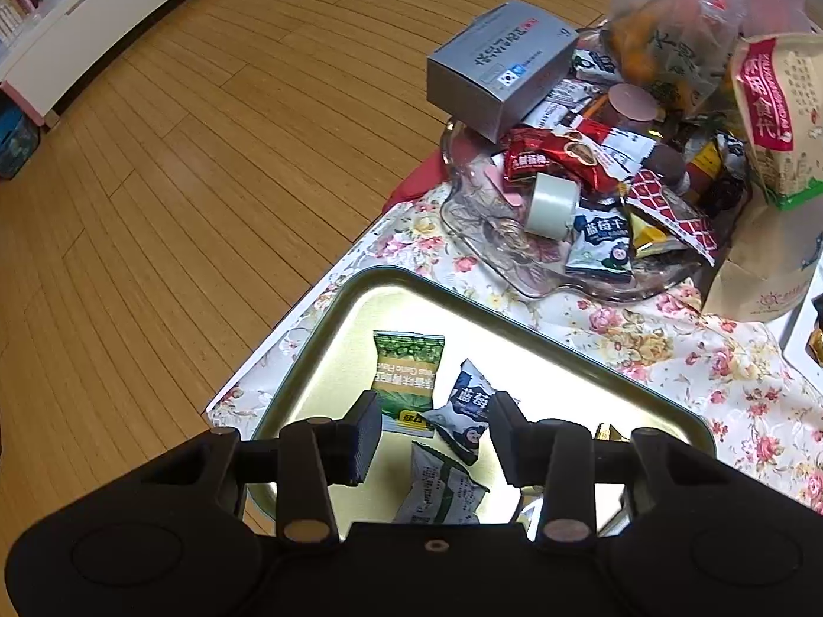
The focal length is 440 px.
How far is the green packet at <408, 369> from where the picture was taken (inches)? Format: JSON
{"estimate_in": 11.9}
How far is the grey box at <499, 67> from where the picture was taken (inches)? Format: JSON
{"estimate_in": 11.7}
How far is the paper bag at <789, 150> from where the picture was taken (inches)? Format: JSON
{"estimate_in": 7.4}
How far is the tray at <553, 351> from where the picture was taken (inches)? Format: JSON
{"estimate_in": 11.7}
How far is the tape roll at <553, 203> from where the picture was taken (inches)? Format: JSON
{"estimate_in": 11.5}
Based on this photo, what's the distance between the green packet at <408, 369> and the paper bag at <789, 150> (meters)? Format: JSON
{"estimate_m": 0.289}
